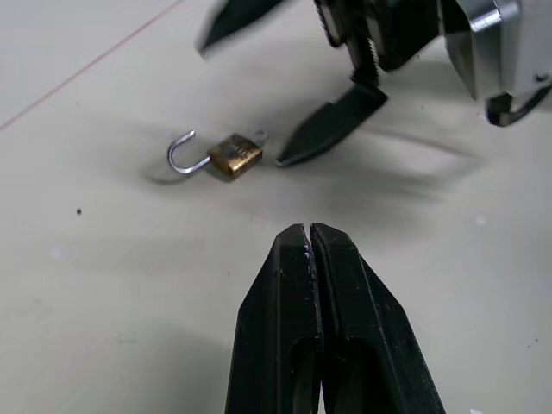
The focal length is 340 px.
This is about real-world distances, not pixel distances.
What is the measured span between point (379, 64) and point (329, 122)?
3.8 cm

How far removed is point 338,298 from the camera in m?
0.064

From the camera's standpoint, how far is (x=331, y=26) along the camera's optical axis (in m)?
0.177

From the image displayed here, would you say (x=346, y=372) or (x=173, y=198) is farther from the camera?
(x=173, y=198)

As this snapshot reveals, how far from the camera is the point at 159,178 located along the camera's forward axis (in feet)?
0.633

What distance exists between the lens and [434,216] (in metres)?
0.177

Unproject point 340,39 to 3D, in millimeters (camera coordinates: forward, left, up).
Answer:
(178, -34, 90)

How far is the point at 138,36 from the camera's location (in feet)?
0.986

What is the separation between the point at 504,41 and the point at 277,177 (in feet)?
0.384

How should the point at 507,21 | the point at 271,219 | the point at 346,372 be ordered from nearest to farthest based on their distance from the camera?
the point at 346,372, the point at 507,21, the point at 271,219

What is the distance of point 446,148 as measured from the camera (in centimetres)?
20.6

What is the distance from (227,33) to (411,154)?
123 millimetres

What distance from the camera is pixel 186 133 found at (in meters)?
0.214

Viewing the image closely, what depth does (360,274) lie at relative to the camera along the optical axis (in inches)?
2.72

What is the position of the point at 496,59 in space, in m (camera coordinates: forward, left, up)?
(0.125, -0.082, 0.056)

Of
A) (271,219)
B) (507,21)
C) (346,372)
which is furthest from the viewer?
(271,219)

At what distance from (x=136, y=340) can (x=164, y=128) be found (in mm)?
136

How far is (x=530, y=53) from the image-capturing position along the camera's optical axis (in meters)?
0.124

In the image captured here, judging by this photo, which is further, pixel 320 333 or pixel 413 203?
pixel 413 203

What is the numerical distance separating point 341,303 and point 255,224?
114mm

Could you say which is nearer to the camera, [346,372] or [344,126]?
[346,372]

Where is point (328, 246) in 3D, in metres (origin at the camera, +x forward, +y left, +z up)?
(0.077, -0.012, -0.008)

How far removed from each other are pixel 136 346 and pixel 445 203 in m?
0.164
